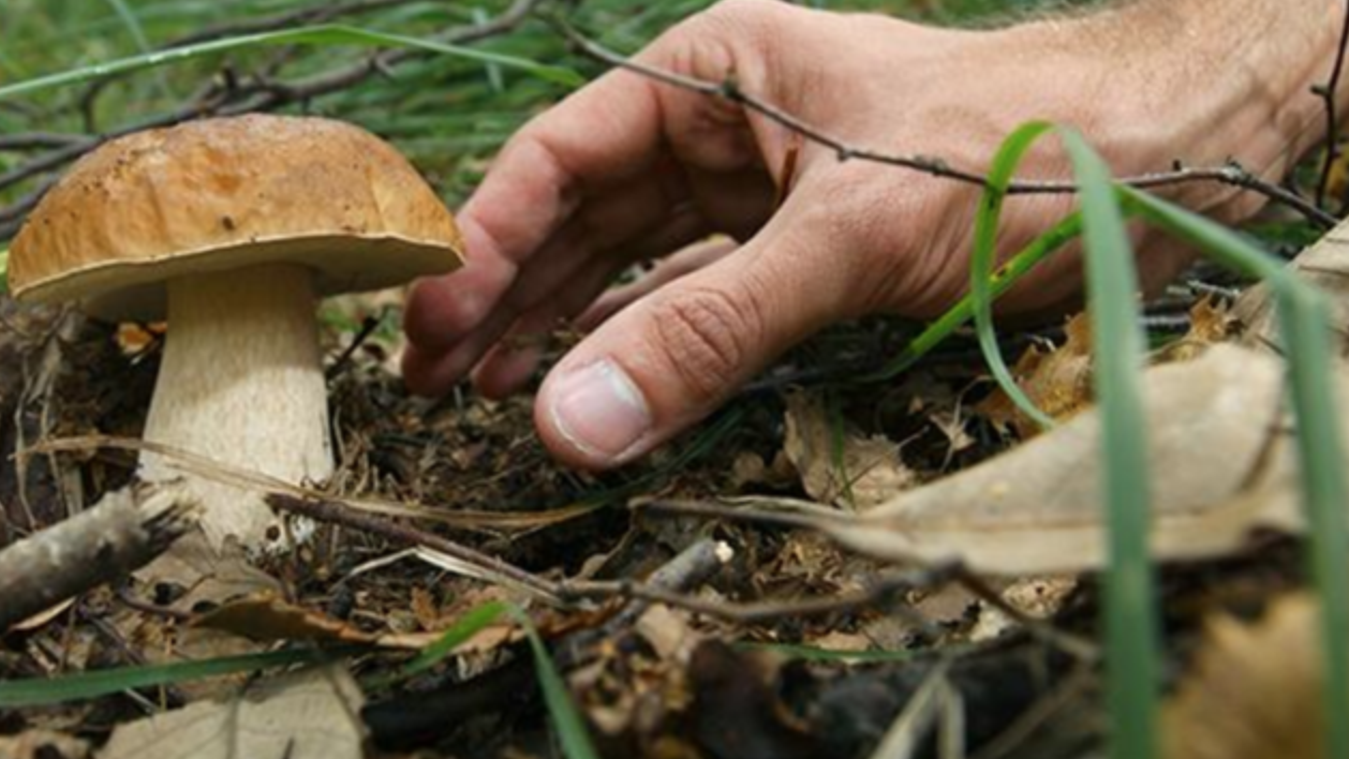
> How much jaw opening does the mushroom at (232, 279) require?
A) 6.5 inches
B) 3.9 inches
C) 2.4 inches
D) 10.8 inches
B) 3.9 inches
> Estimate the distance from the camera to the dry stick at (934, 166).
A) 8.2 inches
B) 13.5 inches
B) 13.5 inches
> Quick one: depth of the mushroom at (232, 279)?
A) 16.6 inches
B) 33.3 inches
A) 16.6 inches
